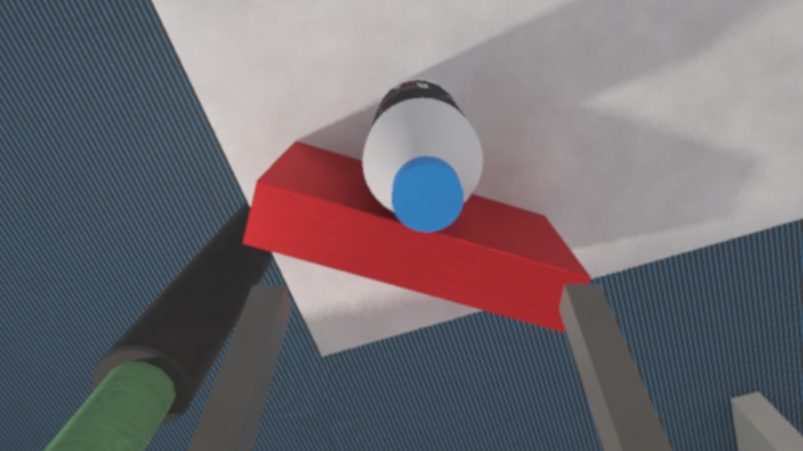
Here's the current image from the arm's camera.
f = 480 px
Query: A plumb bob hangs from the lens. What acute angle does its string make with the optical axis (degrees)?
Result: 23°.
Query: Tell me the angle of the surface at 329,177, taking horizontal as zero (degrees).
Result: 90°.
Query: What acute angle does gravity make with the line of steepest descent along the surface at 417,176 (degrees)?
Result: 90°.
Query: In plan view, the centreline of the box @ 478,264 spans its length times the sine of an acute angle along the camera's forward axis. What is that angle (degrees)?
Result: 17°.
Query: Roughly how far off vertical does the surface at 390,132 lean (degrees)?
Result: 27°.
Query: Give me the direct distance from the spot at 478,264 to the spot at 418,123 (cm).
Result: 10.8cm.
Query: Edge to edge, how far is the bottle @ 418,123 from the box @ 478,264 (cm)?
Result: 1.3cm.
